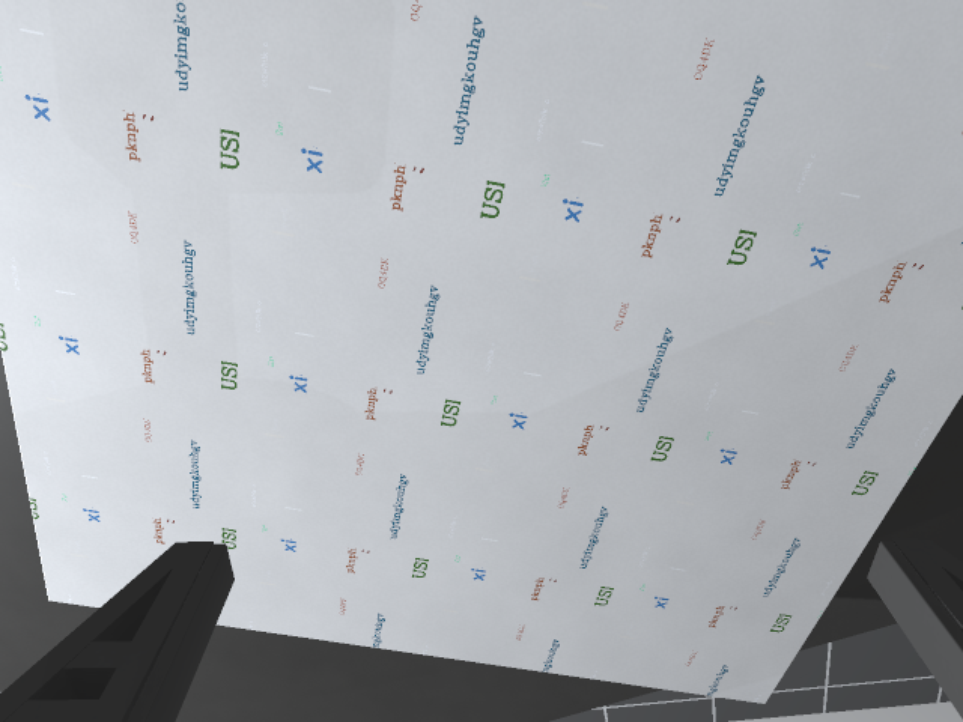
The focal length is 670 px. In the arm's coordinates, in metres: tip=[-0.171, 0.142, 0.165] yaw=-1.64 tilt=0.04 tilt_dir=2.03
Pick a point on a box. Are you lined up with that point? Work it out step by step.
Box: pixel (483, 312)
Where the gripper would land: (530, 316)
Error right in the picture: about -0.011 m
Error up in the picture: about 0.001 m
Picture right, in the arm's axes = (cos(yaw), sin(yaw)) = (cos(-1.64), sin(-1.64)) = (-0.069, -0.998)
Picture up, in the arm's axes = (-sin(yaw), cos(yaw)) = (0.998, -0.069)
Move = error right * picture right + error up * picture up = -0.011 * (-0.069, -0.998) + 0.001 * (0.998, -0.069) = (0.002, 0.011) m
Target = tip + move = (-0.171, 0.142) + (0.002, 0.011) = (-0.169, 0.153) m
Distance to move = sqrt(0.002^2 + 0.011^2) = 0.011 m
Lined up (within 0.02 m)? 0.011 < 0.02, so yes
